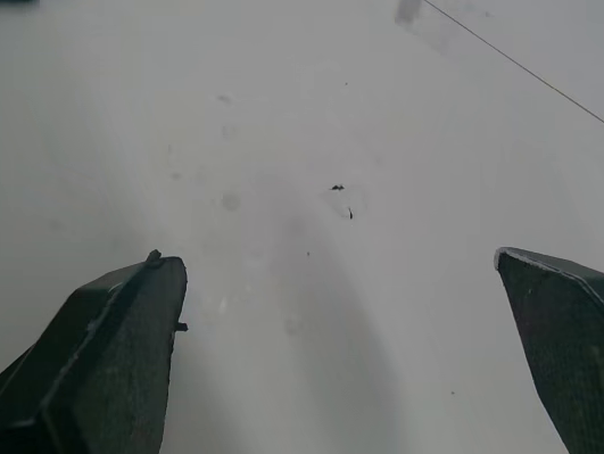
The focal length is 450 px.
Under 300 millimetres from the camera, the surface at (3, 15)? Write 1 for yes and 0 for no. 1
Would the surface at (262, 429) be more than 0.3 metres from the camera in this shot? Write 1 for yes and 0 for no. 0
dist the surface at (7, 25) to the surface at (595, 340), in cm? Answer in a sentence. Measured in 3D, the distance from the surface at (7, 25) to the surface at (595, 340) is 19.3 centimetres.
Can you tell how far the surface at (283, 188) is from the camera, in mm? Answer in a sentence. In camera coordinates, the surface at (283, 188) has a depth of 158 millimetres.
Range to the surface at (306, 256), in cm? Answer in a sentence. The surface at (306, 256) is at a depth of 15.1 centimetres.
